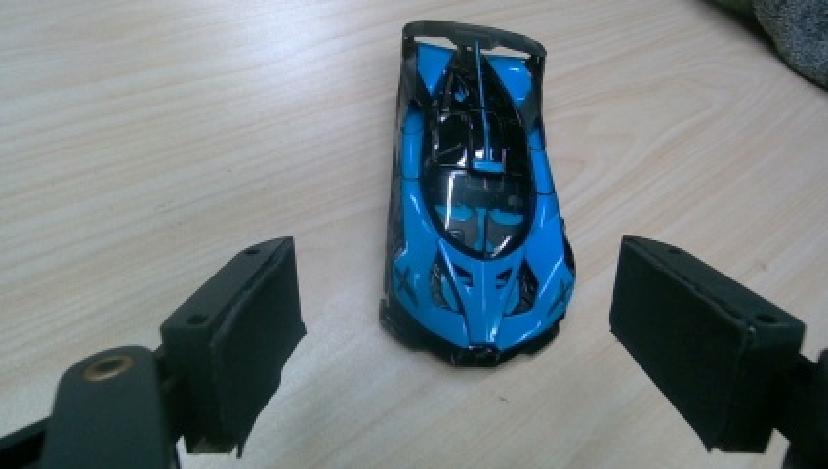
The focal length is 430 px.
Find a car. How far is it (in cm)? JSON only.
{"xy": [479, 251], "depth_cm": 14.9}
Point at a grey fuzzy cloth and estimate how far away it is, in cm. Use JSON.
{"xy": [791, 20], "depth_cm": 28.1}
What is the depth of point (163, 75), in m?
0.20
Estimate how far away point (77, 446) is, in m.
0.05
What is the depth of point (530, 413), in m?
0.15
